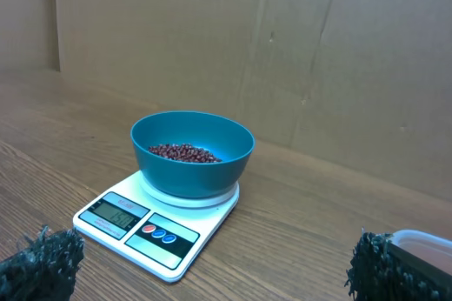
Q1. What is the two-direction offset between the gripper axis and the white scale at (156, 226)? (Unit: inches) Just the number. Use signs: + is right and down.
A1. -3.1, 6.2

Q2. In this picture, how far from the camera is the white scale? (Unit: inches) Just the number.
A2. 13.2

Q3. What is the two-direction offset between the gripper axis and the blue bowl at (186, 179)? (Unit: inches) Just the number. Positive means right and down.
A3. -1.6, 4.0

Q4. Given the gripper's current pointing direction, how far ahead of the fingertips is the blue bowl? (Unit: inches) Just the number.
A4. 8.2

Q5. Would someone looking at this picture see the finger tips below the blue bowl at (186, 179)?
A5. yes

